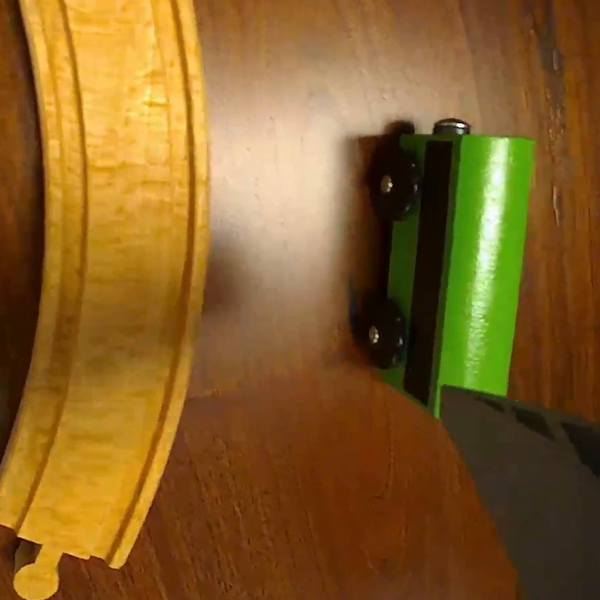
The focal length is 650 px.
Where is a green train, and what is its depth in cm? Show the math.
Position in the image: (452, 190)
Endpoints: (389, 261), (520, 276)
Apparent size = √((520 - 389)² + (276 - 261)²) = 132 px
True size ≈ 3.4 cm
Depth = focal length × true size / apparent size = 650 × 3.4 / 132 = 16.7 cm
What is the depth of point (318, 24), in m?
0.174
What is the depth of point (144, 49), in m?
0.152
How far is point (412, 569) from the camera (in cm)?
20.6
